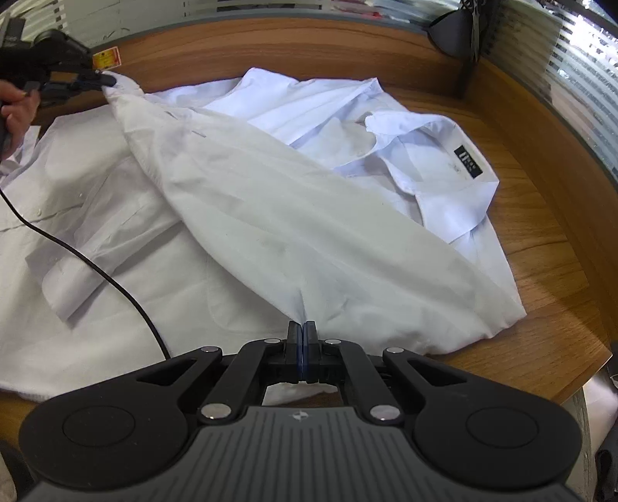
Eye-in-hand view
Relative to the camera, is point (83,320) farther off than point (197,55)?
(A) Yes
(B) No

B

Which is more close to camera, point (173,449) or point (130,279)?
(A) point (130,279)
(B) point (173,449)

B

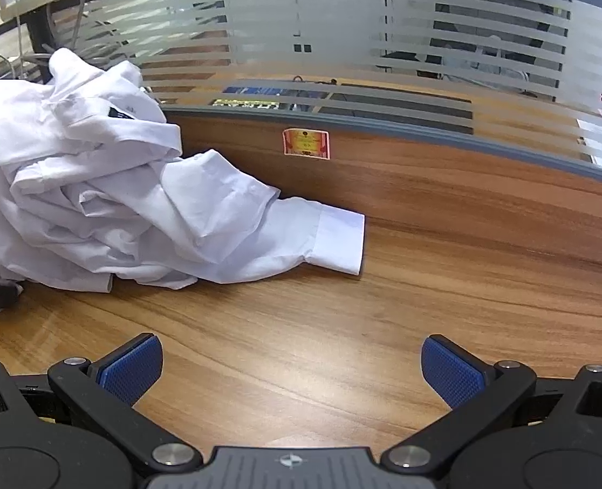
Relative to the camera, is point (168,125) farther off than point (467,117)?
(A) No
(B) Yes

B

